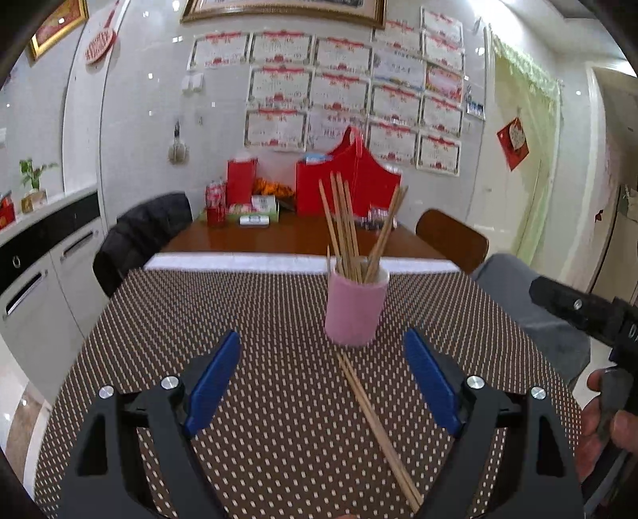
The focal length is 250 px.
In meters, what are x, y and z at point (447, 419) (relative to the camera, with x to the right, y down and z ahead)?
(0.042, 0.051, 0.064)

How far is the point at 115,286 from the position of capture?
48.2cm

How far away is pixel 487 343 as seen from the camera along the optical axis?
1.181 feet

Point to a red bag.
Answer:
(354, 187)

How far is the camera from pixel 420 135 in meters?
1.021

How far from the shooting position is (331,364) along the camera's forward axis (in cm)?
31.7

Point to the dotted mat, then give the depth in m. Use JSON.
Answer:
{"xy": [259, 319], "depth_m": 0.383}

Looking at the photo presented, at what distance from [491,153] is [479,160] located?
0.825 ft

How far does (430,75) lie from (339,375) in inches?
53.17

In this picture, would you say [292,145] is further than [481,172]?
No

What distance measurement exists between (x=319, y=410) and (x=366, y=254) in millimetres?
470

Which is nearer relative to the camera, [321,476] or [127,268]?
[321,476]

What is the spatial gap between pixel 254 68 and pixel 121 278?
0.962 m

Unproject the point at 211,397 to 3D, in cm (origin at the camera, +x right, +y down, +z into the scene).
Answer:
(-4.2, 4.9, 7.7)

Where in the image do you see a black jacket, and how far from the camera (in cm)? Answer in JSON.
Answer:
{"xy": [148, 228], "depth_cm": 59.4}

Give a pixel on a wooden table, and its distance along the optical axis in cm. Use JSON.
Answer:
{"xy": [279, 238], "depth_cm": 69.6}

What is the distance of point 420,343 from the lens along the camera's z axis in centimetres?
10.0

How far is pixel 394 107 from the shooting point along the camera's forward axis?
0.943 metres

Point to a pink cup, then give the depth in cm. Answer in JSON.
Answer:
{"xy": [356, 308], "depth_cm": 32.0}

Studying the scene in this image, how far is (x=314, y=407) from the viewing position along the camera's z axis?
256 millimetres

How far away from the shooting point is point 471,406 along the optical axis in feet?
0.199
